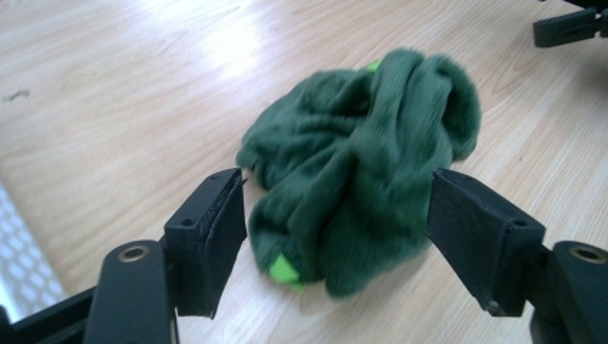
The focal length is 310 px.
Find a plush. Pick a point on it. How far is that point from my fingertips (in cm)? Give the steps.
Where the fingertips would meet: pixel (330, 192), depth ≈ 11.4 cm
Plush: pixel (326, 144), depth ≈ 19.7 cm
Ahead = object depth - fingertip depth = 19.7 - 11.4 = 8.3 cm
Right of the fingertips ≈ 0.4 cm
Down from the fingertips ≈ -2.5 cm
Distance = √(ahead² + right² + down²) = √(8.3² + 0.4² + (-2.5)²) = 8.7 cm
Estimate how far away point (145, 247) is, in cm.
6.8
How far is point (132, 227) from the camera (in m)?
0.208
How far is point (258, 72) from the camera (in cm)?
29.7
